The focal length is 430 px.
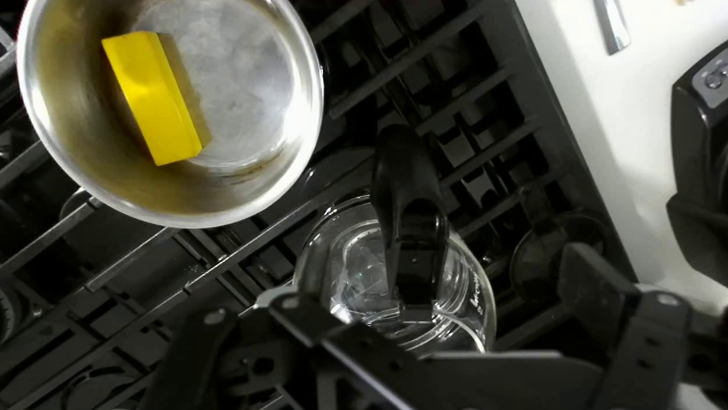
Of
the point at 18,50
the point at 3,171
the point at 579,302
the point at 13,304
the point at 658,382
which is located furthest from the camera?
the point at 13,304

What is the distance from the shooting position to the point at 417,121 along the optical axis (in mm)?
371

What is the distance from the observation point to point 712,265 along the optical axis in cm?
42.3

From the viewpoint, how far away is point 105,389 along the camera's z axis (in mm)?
438

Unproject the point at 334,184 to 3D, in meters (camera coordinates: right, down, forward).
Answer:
(-0.024, -0.017, 0.348)

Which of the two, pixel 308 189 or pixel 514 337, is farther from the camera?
pixel 514 337

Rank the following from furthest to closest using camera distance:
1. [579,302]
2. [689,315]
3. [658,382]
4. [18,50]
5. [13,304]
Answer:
[13,304] > [18,50] > [579,302] > [689,315] > [658,382]

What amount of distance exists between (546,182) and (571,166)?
0.95 inches

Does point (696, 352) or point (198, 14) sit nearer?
point (696, 352)

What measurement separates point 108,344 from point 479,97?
403mm

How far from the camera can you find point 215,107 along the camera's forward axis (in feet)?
1.022

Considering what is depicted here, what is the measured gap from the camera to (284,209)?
15.18 inches

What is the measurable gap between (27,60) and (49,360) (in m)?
0.323

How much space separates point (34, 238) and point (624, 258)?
544 mm

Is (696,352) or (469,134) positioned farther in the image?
(469,134)

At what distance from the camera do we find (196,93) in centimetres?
30.7

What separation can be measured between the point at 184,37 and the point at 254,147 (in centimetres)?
8.7

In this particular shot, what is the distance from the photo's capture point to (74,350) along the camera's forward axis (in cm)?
40.4

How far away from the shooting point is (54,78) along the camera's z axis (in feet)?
0.786

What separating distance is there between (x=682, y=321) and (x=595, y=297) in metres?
0.032

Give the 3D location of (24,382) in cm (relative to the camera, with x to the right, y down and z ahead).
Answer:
(-33.8, 17.7, 42.6)

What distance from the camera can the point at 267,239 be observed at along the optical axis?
1.179 ft

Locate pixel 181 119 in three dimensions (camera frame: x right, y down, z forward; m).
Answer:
(-0.123, -0.057, 0.290)
